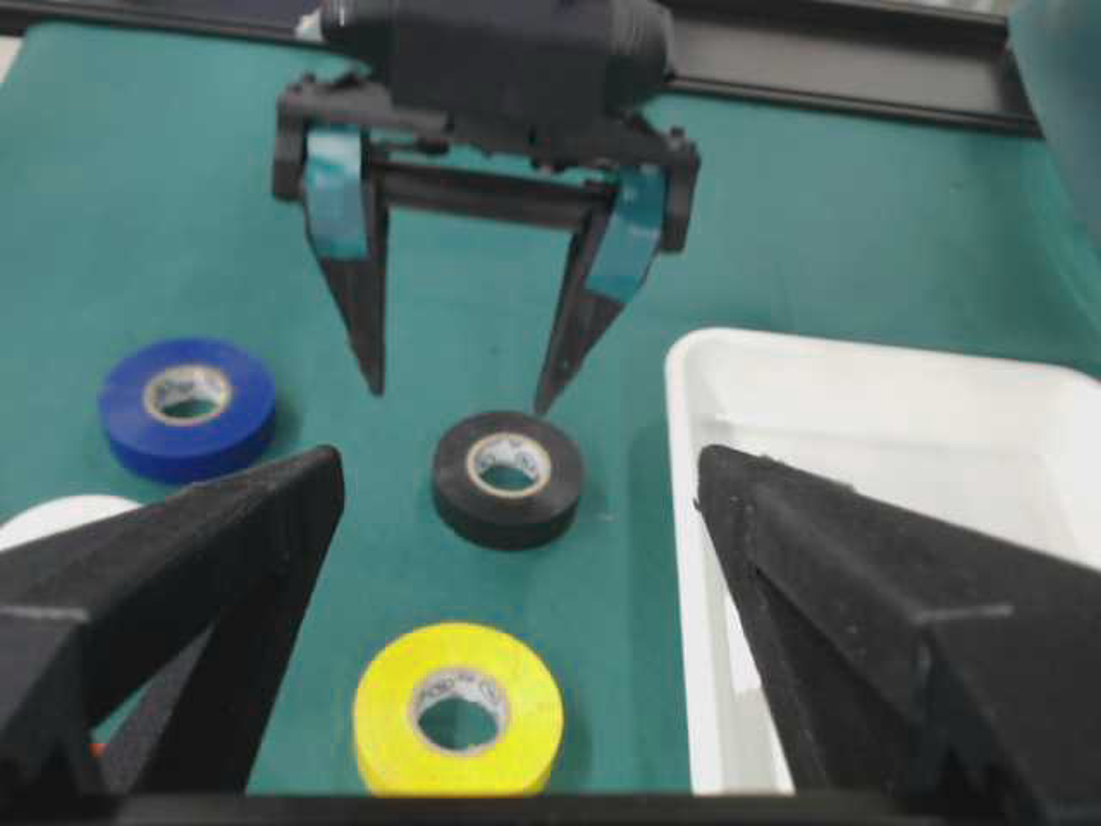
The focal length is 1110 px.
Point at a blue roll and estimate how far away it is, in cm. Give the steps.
Pixel: (190, 405)
Edge pixels: (100, 411), (274, 411)
Apparent size = 274 - 100 = 174 px
Actual size ≈ 7.1 cm
Depth = focal length * actual size / apparent size = 1110 * 7.1 / 174 = 45.3 cm
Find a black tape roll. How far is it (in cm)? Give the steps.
Pixel: (491, 508)
Edge pixels: (434, 480), (582, 480)
Apparent size = 582 - 434 = 148 px
Actual size ≈ 6.2 cm
Depth = focal length * actual size / apparent size = 1110 * 6.2 / 148 = 46.5 cm
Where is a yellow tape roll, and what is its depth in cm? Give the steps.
Pixel: (475, 663)
Edge pixels: (355, 709), (561, 709)
Apparent size = 561 - 355 = 206 px
Actual size ≈ 7.2 cm
Depth = focal length * actual size / apparent size = 1110 * 7.2 / 206 = 38.8 cm
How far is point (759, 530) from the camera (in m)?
0.129
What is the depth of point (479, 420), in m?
0.489
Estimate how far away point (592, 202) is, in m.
0.362
